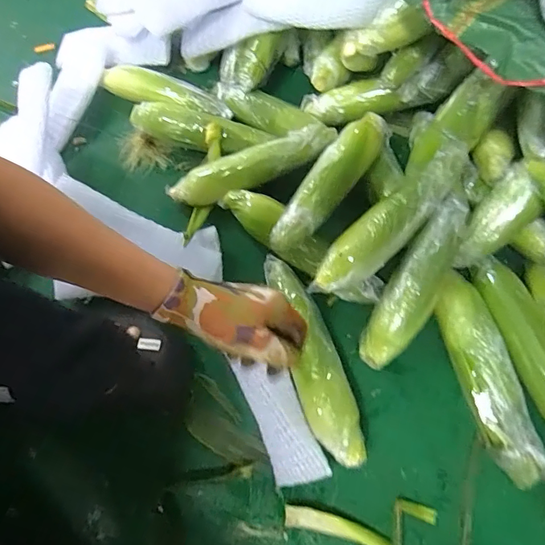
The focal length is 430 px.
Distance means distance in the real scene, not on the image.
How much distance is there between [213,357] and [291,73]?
0.686m

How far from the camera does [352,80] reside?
603mm

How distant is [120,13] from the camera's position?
60.9 centimetres

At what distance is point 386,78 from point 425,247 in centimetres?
21.7

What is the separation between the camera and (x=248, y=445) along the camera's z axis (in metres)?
0.531

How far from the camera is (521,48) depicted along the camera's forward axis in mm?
356

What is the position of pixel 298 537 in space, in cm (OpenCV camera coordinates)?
(2.5, 26.9, 50.9)

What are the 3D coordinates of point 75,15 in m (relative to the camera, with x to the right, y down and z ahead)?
(-0.365, -0.472, 0.716)

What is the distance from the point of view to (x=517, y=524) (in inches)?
20.31

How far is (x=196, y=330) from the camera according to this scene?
37.0cm

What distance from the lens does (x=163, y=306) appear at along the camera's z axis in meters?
0.357

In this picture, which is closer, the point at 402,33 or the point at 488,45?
the point at 488,45

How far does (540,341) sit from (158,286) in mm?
428

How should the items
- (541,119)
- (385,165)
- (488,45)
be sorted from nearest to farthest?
(488,45), (541,119), (385,165)

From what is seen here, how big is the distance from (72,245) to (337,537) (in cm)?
40.6

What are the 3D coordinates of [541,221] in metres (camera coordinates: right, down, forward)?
(0.327, -0.066, 0.536)

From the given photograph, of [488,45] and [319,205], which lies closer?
[488,45]

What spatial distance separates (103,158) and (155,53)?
0.183 metres

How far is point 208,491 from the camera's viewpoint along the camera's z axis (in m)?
0.517

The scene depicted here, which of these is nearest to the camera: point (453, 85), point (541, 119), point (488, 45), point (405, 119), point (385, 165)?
point (488, 45)

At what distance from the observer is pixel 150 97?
61.8 centimetres

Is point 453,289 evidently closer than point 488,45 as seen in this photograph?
No

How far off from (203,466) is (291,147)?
15.39 inches
